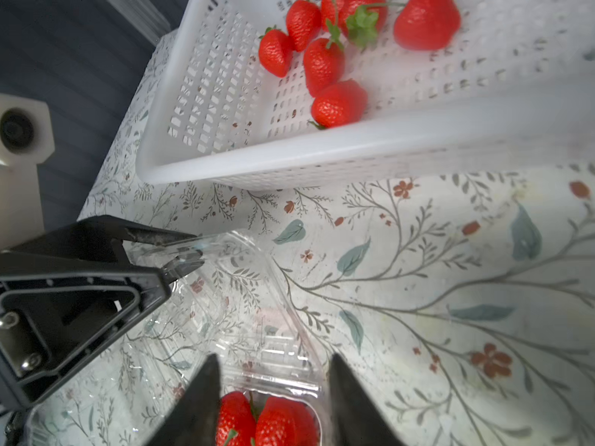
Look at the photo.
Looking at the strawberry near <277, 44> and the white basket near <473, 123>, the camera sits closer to the white basket.
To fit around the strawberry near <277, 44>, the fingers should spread 3.5 cm.
